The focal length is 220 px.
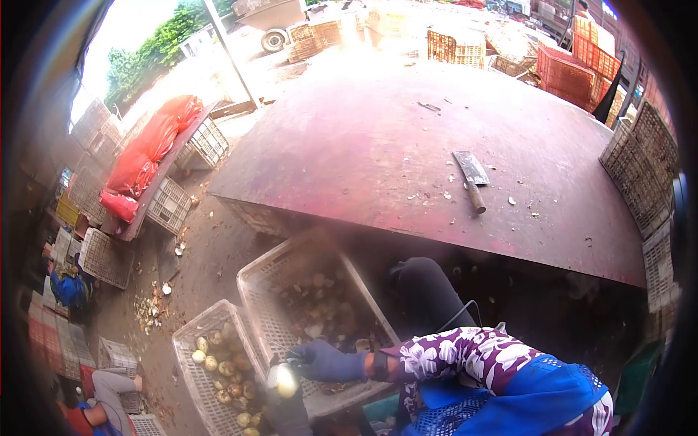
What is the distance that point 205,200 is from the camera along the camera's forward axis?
1274 mm

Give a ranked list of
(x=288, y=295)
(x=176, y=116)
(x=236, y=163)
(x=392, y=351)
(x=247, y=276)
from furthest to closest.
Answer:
(x=176, y=116), (x=288, y=295), (x=236, y=163), (x=247, y=276), (x=392, y=351)

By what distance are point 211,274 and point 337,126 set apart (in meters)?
0.956

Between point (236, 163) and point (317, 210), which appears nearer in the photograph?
point (317, 210)

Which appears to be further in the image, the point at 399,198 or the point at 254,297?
the point at 254,297

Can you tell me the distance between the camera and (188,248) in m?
1.125

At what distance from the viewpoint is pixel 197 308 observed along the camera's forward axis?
0.950 m

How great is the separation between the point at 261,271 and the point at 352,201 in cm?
39.8

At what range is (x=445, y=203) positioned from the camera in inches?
22.11

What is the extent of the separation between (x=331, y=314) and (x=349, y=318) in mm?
69

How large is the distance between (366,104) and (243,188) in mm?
589

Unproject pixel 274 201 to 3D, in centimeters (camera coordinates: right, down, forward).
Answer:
(-22.5, -8.8, 66.2)

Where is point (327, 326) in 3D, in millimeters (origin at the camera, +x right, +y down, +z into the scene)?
(-76, 361, 778)

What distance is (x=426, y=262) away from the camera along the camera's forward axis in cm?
39.7

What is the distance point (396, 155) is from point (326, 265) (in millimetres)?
502

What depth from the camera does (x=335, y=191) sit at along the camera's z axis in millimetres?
635

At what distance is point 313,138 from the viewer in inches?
30.33

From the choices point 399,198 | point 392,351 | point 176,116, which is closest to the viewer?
point 392,351

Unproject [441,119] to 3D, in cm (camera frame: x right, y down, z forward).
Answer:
(35.9, -42.3, 73.2)

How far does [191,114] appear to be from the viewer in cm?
119.1

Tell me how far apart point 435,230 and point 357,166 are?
306mm

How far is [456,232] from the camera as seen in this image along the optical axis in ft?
1.694

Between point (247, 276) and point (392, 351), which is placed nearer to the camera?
point (392, 351)
